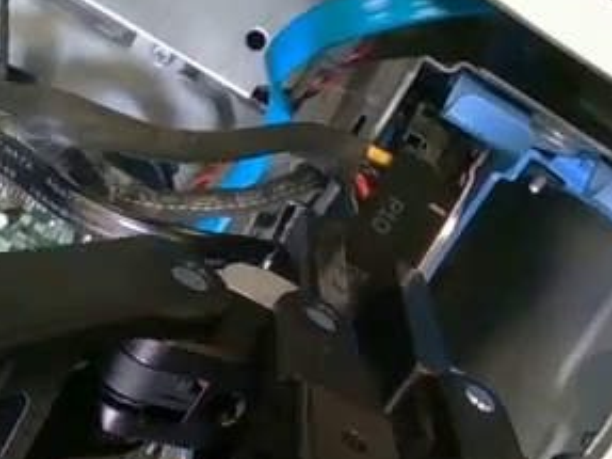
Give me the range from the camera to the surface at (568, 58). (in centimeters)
15.2 cm

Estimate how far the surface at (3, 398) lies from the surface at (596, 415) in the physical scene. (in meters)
0.124 m

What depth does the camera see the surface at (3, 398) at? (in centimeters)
9.1 cm

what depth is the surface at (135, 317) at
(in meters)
0.103 m

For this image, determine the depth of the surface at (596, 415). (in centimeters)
17.0 cm

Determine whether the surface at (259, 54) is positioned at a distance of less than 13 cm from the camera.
no

